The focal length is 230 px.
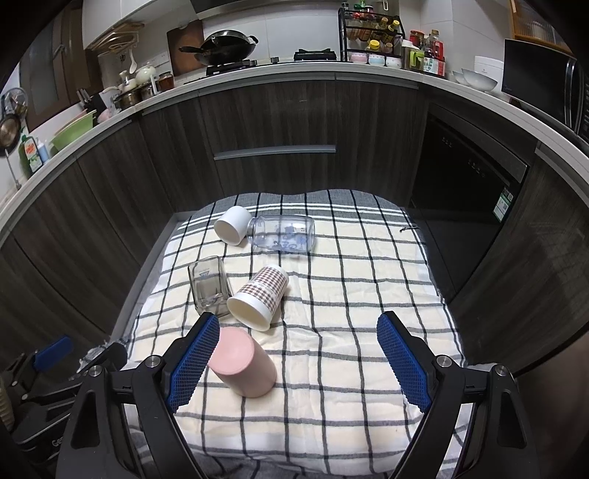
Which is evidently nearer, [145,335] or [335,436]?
[335,436]

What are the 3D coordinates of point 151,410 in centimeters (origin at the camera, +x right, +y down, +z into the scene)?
(-4.5, 4.9, 4.6)

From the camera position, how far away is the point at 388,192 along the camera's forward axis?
3.568 ft

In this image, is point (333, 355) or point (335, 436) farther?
point (333, 355)

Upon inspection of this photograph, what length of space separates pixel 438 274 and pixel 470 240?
25.9cm

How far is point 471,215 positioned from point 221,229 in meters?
0.711

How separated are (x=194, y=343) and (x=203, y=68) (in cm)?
162.4

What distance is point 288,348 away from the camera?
1.042 feet

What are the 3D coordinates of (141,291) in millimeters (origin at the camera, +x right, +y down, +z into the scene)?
(-827, 203, 976)

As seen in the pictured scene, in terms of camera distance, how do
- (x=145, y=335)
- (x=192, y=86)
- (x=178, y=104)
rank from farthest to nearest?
1. (x=178, y=104)
2. (x=192, y=86)
3. (x=145, y=335)

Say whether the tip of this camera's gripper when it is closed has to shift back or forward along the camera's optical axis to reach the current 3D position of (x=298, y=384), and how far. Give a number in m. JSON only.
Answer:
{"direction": "forward", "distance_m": 0.148}

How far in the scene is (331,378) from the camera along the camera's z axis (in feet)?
0.922

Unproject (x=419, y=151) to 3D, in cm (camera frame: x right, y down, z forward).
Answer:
(57.4, -47.9, 88.5)

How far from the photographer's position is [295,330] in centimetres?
33.7

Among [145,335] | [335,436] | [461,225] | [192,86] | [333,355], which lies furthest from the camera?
[192,86]

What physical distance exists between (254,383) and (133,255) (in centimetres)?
104.0

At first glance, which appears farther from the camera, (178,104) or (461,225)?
(178,104)

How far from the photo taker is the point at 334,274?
408 mm

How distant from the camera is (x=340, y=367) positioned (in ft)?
0.956

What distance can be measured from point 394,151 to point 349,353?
949mm

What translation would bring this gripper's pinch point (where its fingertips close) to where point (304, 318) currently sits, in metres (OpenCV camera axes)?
(0.010, 0.069, 0.223)

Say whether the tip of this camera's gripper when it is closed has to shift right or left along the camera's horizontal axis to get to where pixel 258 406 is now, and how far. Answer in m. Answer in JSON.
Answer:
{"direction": "left", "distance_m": 0.055}

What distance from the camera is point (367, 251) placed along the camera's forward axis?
0.438m

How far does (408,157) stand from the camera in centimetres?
92.3

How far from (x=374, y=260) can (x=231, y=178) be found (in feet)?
3.036

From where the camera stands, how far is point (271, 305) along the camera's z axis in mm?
322

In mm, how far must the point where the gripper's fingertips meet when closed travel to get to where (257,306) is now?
184
